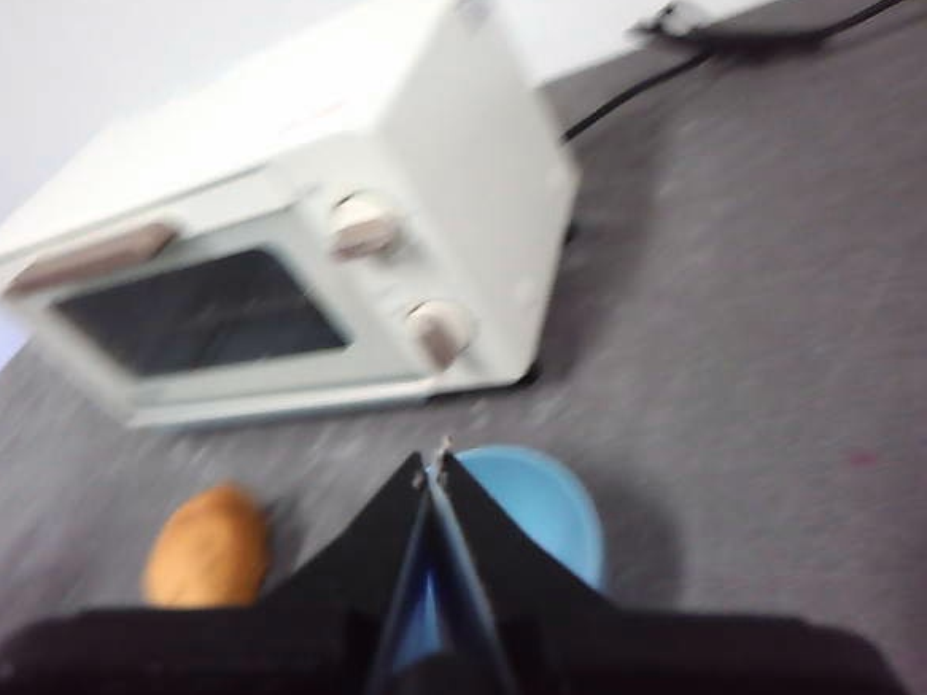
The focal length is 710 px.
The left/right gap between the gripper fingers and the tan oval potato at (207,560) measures 12.5 centimeters left.
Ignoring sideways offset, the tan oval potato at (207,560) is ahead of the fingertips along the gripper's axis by 21.6 centimeters.
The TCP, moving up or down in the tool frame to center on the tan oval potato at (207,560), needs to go 19.4 centimeters down.
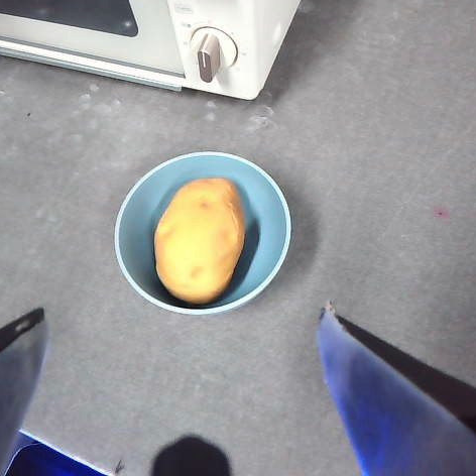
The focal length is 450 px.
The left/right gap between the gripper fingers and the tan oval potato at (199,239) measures 1.1 centimeters right.
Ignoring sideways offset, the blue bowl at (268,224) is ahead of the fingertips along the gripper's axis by 19.6 centimeters.
